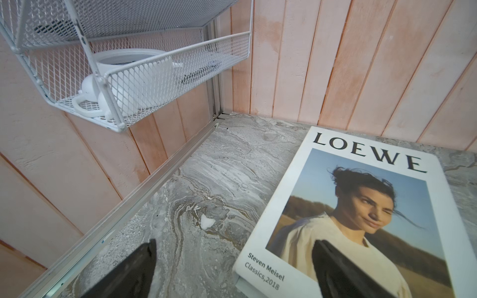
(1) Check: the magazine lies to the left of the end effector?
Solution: no
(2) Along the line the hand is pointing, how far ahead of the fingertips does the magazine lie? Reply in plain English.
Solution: Close to 50 mm.
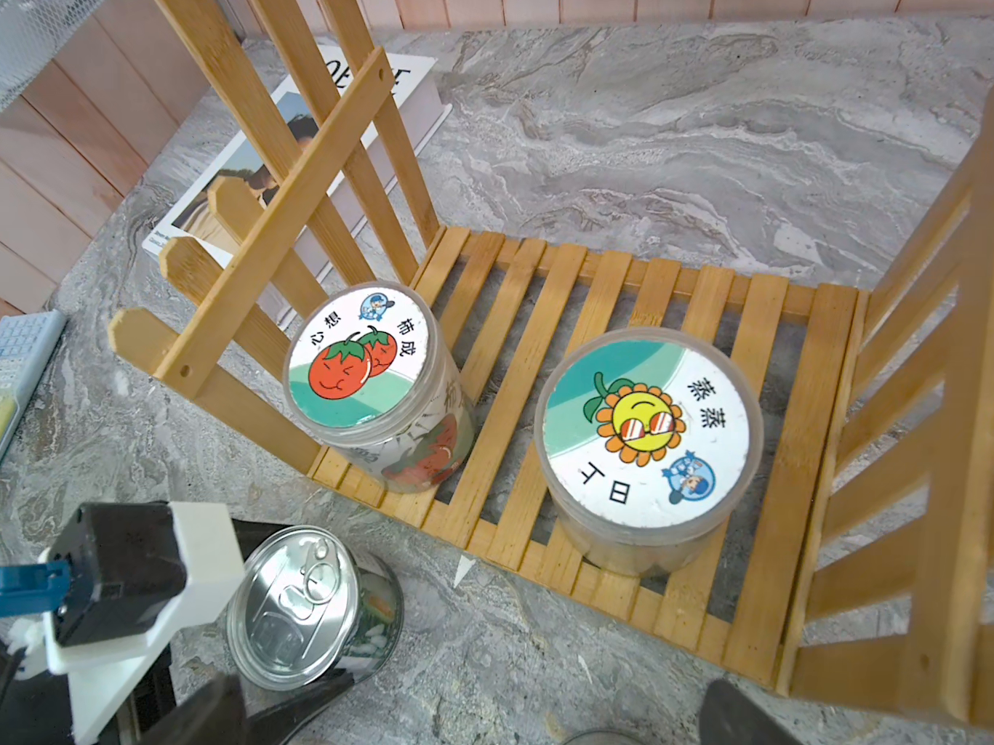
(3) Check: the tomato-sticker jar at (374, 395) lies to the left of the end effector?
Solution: yes
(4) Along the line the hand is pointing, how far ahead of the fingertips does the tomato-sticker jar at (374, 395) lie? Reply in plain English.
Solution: Close to 148 mm.
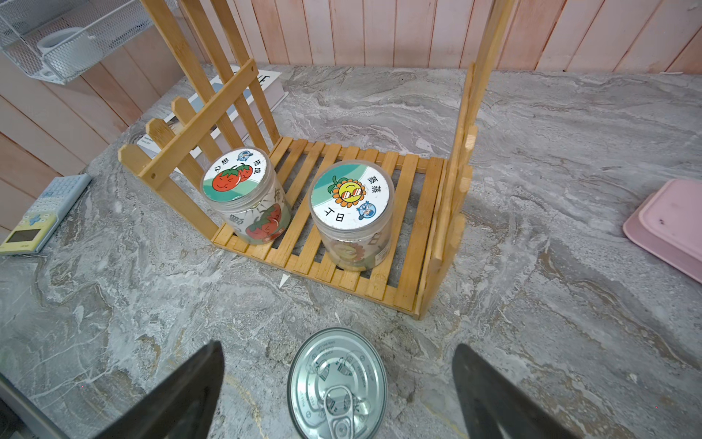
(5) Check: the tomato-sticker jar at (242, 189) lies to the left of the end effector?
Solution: yes
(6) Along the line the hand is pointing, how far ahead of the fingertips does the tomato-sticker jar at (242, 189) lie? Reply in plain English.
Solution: Close to 183 mm.
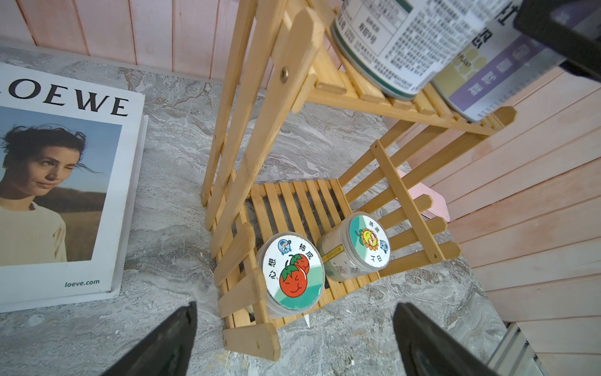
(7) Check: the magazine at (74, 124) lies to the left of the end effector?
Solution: yes
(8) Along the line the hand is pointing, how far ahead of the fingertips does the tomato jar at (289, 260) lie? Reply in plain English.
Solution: Close to 116 mm.
